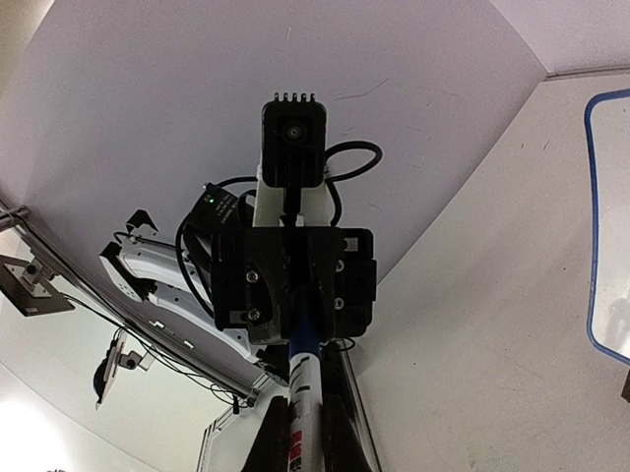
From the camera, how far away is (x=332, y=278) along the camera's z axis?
0.466 ft

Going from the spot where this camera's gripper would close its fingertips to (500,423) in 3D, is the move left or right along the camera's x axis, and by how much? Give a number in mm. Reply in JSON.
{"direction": "right", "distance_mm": 197}

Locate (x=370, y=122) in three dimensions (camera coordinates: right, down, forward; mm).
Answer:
(122, -221, 622)

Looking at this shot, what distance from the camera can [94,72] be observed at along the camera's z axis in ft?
1.787

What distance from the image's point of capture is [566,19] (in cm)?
41.4

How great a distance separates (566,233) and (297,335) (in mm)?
402

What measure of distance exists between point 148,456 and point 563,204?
190.4 cm

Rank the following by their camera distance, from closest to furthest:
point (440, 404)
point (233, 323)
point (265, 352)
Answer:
point (233, 323) → point (440, 404) → point (265, 352)

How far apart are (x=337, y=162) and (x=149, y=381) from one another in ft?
3.608

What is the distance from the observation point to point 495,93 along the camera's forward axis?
61.3 cm

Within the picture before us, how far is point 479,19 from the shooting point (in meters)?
0.565

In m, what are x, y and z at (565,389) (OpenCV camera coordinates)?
(0.245, 0.146, 0.234)

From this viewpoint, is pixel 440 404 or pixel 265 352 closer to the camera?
pixel 440 404

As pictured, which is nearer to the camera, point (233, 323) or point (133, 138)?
point (233, 323)

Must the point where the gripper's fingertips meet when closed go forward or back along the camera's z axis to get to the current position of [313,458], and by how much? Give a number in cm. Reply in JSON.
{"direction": "back", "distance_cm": 2.3}

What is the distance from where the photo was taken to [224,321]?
20.9 cm

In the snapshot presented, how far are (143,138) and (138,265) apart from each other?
326mm

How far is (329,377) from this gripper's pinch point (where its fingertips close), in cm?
49.0

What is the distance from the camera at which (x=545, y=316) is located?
0.308m

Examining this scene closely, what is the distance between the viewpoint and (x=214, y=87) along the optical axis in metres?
0.581

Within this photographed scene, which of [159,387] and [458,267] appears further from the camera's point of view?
[159,387]

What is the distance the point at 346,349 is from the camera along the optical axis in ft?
2.002

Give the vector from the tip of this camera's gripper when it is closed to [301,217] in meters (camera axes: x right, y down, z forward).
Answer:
(-0.006, -0.063, 0.119)

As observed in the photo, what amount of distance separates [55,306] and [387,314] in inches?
30.22

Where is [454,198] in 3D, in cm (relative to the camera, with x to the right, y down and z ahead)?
(29.7, -7.8, 63.9)

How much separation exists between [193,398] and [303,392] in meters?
1.275

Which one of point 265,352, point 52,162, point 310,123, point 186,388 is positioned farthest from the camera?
point 186,388
